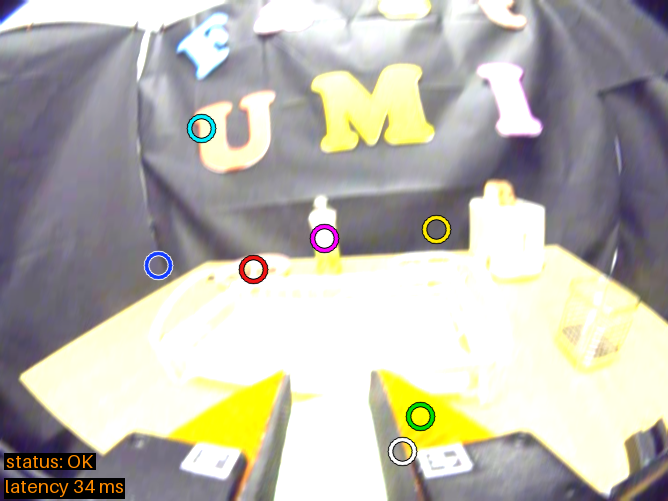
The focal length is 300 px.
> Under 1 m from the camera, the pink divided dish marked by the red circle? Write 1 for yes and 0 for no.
1
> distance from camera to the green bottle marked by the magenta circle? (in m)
0.686
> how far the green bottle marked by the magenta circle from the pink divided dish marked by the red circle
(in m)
0.240
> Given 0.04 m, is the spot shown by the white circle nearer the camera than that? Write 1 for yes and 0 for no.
0
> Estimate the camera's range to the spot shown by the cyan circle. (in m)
0.906
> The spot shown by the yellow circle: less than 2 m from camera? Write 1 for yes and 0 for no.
1
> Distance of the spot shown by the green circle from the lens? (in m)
0.095
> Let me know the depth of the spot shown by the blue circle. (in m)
1.003
